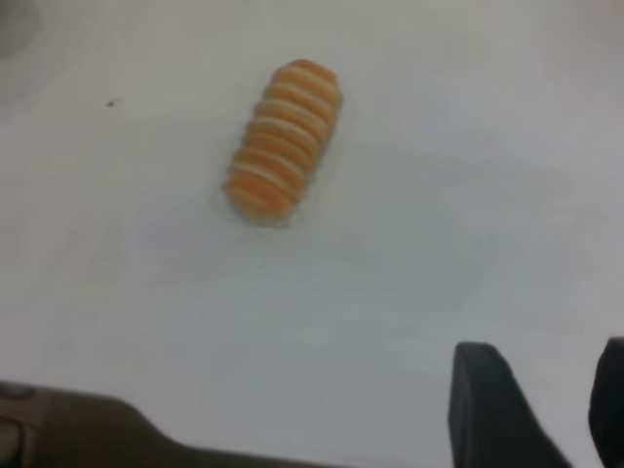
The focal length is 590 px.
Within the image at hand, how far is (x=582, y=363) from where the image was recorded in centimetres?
41.7

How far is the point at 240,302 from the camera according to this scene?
43.7 centimetres

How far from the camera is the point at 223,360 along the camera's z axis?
1.376 feet

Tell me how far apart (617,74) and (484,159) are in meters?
0.15

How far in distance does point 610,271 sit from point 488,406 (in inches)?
15.76

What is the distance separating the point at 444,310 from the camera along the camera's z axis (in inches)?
17.09

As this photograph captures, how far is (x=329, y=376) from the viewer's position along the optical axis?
0.41m

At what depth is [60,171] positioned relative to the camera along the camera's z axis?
0.49 m

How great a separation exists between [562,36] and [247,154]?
1.045ft

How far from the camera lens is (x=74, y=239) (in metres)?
0.46

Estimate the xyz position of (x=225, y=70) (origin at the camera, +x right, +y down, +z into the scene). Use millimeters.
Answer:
(-72, -150, 529)

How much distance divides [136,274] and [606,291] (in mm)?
348

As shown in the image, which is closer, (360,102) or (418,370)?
(418,370)

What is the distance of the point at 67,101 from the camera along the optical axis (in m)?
0.52

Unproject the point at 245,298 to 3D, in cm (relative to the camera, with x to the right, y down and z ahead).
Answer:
(-4.5, 4.4, 43.9)

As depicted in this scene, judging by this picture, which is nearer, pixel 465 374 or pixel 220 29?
pixel 465 374

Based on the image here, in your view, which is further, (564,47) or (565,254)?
(564,47)

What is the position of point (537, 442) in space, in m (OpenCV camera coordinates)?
(0.034, 0.030, 0.089)

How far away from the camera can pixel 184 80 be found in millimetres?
524

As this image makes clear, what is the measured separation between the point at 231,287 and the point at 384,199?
140 millimetres

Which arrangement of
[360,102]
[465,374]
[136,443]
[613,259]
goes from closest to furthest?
[465,374] < [136,443] < [613,259] < [360,102]

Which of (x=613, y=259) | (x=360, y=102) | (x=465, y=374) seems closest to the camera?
(x=465, y=374)

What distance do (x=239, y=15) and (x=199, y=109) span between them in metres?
0.11
